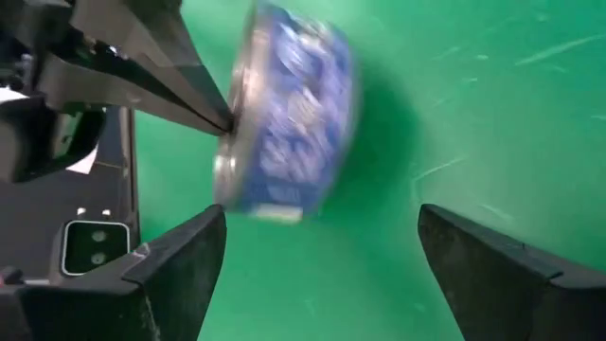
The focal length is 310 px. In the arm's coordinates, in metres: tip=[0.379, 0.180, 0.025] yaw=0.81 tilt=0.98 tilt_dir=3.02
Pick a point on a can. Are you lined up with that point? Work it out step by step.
Can: at (285, 124)
Spot straight below the gripper: (368, 230)
Offset right in the picture ≈ -0.004 m
Offset up in the picture ≈ 0.032 m
Picture right, in the arm's axes = (cos(yaw), sin(yaw)) = (cos(0.81), sin(0.81)) = (0.689, 0.724)
Picture up, in the arm's axes = (-sin(yaw), cos(yaw)) = (-0.724, 0.689)
Move = offset right × picture right + offset up × picture up = -0.004 × (0.689, 0.724) + 0.032 × (-0.724, 0.689) = (-0.026, 0.019) m
New position = tip + move = (0.379, 0.180) + (-0.026, 0.019) = (0.353, 0.199) m
Length of the move = √((-0.026)² + 0.019²) = 0.032 m
Lined up (within 0.02 m)? 0.032 ≥ 0.02, so no
